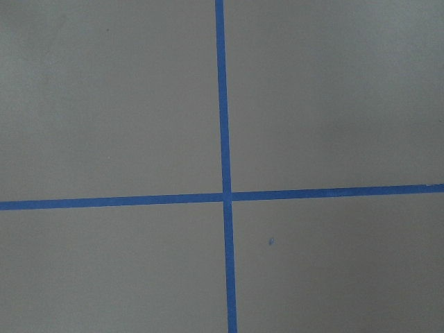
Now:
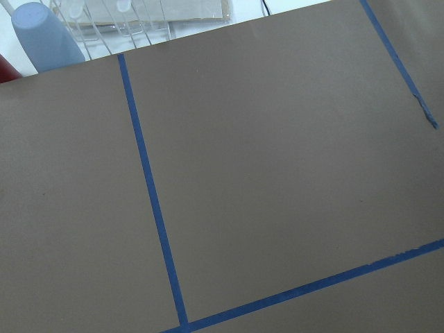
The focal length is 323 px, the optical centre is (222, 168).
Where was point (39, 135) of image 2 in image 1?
out of view
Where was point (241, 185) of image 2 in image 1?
[317, 72]
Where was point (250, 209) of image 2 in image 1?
[320, 99]
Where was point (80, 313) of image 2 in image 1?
[128, 157]
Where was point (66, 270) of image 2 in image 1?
[120, 113]
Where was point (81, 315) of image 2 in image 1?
[128, 159]
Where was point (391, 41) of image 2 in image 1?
out of view
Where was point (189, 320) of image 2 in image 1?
[233, 190]
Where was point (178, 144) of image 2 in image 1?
[259, 11]
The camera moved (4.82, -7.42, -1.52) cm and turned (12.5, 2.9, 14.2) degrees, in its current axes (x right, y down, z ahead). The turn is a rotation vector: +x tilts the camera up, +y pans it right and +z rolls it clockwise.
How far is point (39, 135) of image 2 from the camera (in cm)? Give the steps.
In image 1: out of view, so can't triangulate
Depth by eye ≈ 45.6 cm
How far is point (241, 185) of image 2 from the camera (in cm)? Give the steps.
In image 1: (317, 72)
Lens distortion: small
Without the rotation = (317, 72) rotated by (-12.5, -2.9, -14.2) degrees = (279, 128)
Shift in y = 128 - 185 = -57 px
Pixels from centre = 128 - 168 = -40 px
Depth = (focal length * move down - pixels from centre * move ahead) / shift = (323 * (-7.42) - (-40) * (-1.52)) / (-57) = (-2396.66 - 60.8) / (-57) = -2457.46 / (-57) = 43.1 cm
